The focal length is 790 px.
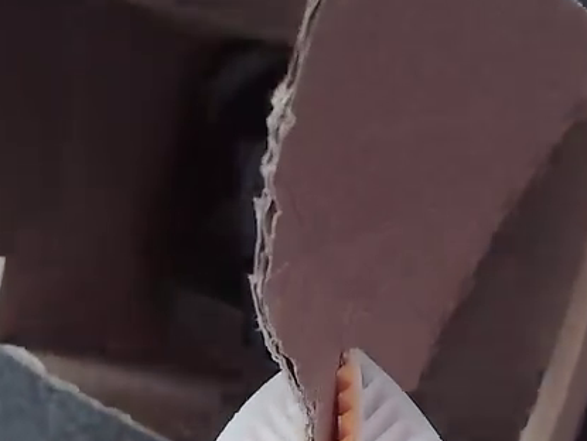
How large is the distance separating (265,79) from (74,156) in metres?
0.072

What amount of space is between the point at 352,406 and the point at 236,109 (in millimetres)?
159

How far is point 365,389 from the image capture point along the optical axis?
141mm

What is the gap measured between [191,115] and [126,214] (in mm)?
43

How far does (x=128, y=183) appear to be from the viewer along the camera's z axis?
0.265m

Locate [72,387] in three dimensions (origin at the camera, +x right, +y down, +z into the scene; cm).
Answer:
(-6.5, 4.9, 21.6)

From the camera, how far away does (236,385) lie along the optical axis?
0.898ft

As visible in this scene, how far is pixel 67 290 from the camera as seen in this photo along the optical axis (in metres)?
0.254

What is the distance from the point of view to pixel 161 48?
0.841ft

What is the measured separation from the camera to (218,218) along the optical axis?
0.284m

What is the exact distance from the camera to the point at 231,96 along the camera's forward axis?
0.275 metres

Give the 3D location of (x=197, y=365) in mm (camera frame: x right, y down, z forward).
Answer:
(-36, 54, 286)

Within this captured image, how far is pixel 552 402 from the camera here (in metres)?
0.153

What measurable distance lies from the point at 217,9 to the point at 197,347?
0.418 feet

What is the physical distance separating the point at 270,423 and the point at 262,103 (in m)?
0.157

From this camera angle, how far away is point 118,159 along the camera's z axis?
258mm

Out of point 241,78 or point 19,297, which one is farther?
point 241,78

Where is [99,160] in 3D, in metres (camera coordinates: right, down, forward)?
(-0.064, -0.020, 0.251)

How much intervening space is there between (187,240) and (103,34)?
0.089m
